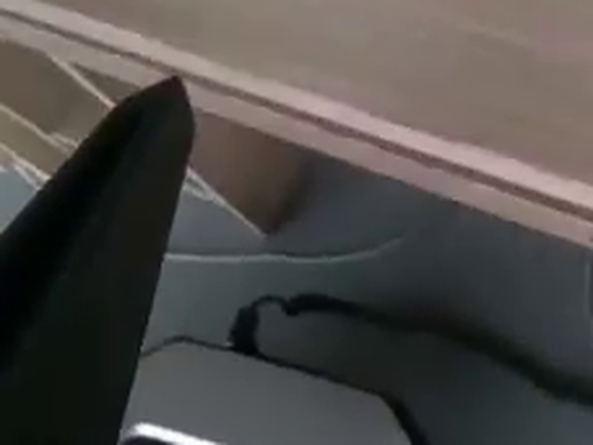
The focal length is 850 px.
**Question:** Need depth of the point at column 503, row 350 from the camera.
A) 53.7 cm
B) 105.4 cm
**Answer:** B

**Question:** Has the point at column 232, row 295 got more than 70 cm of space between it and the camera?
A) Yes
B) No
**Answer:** A

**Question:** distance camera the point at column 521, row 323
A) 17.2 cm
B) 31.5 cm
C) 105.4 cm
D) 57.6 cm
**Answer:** C

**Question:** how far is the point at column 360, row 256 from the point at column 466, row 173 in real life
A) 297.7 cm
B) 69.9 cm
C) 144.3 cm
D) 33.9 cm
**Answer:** B

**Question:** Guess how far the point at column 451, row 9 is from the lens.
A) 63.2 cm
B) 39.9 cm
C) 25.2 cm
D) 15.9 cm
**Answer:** B

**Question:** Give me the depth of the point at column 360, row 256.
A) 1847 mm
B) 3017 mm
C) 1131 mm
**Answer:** C

